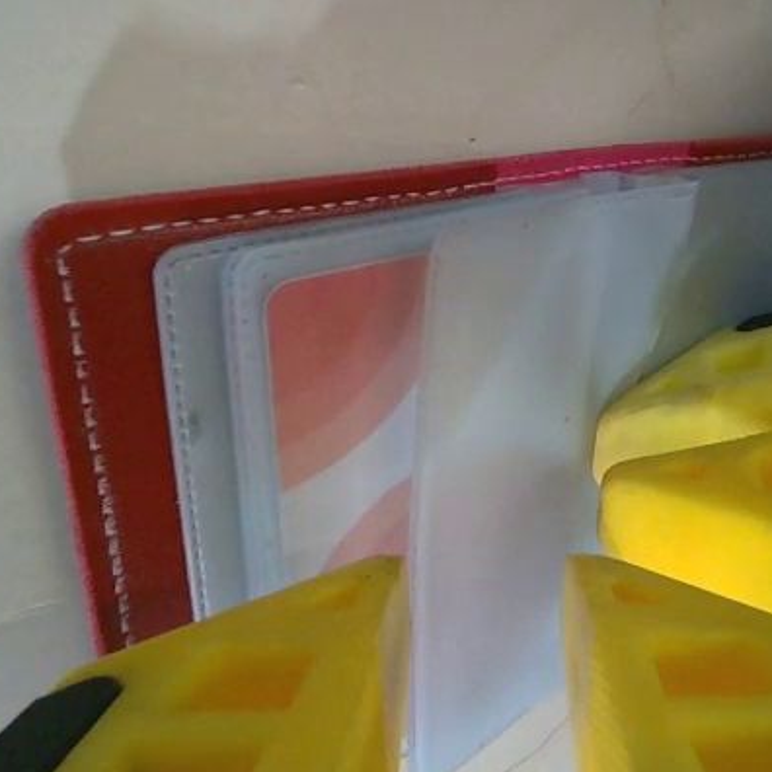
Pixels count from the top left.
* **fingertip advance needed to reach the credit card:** 14 millimetres.
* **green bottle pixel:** Not in the image.
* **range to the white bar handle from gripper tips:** Not visible.
